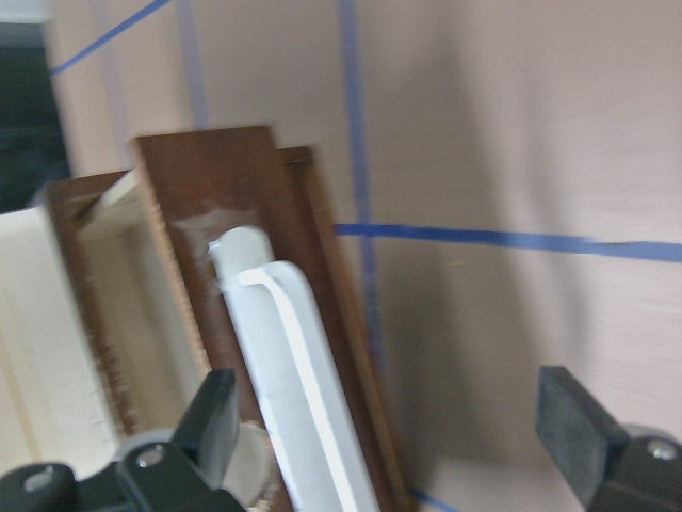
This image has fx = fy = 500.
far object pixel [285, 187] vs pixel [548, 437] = Pixel [285, 187].
